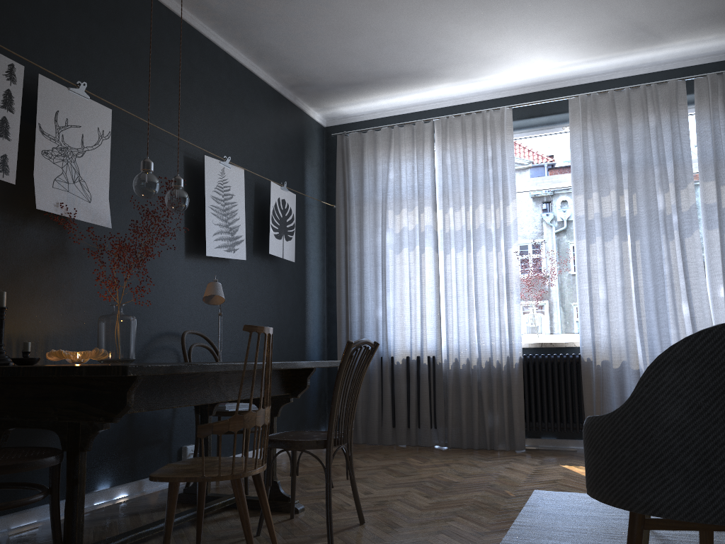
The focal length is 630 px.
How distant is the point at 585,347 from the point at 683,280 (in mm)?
842

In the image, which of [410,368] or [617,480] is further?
[410,368]

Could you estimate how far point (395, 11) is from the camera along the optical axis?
4.14 meters

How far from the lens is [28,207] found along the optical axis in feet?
9.63

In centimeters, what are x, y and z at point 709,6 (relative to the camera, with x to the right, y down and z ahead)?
(228, -181, 413)

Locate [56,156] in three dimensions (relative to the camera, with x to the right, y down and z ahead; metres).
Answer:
(-1.45, -0.59, 2.98)

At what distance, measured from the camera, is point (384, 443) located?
5.29 m

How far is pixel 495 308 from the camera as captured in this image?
506 centimetres

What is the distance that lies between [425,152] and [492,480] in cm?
290

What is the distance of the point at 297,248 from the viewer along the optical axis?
5381mm

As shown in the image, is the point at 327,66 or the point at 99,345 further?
the point at 327,66

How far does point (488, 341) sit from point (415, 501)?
2.10 metres

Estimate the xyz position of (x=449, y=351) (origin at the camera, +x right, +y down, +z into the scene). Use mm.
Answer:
(714, 568, 5126)

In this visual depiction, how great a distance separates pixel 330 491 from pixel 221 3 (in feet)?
10.2

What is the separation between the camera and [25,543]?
8.43 ft

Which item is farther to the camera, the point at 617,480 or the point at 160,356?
the point at 160,356

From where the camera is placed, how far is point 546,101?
5.08 m

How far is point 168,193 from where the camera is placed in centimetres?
292

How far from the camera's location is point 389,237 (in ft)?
18.1

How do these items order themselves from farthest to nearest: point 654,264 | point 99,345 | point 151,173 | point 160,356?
point 654,264 > point 160,356 > point 99,345 > point 151,173

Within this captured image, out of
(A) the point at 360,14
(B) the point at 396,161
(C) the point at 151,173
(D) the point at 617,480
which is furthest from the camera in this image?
(B) the point at 396,161

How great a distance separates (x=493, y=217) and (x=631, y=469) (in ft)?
12.4

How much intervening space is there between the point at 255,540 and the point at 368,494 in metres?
0.97
